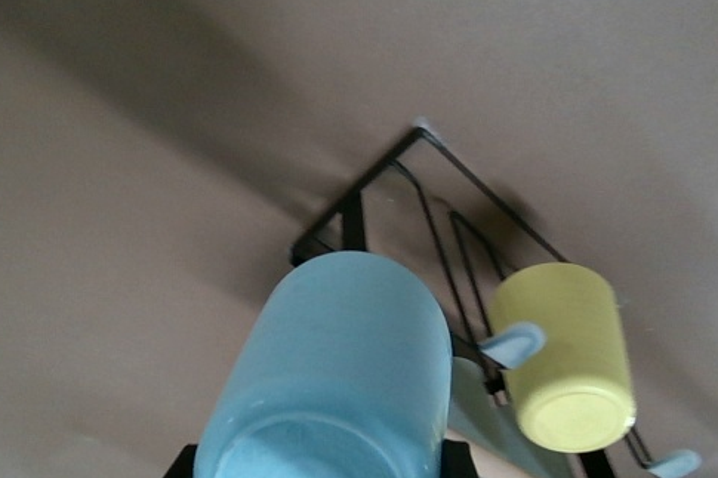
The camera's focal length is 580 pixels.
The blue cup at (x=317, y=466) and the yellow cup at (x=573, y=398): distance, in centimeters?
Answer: My estimate is 20.7 centimeters.
